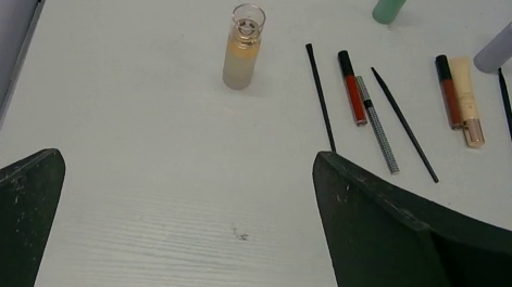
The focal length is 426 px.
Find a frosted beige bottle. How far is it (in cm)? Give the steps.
Location: (244, 48)
Endpoints: (227, 44), (258, 50)
Apparent size = sqrt((258 - 227)**2 + (50 - 44)**2) = 32 px
Physical size ~ 3.4 cm
Depth = focal length * physical size / apparent size = 426 * 3.4 / 32 = 45.3 cm
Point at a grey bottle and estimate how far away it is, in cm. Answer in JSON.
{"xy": [511, 41], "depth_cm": 49.8}
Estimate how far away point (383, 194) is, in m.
0.10
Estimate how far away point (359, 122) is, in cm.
49.9
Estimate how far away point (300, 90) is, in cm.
52.5
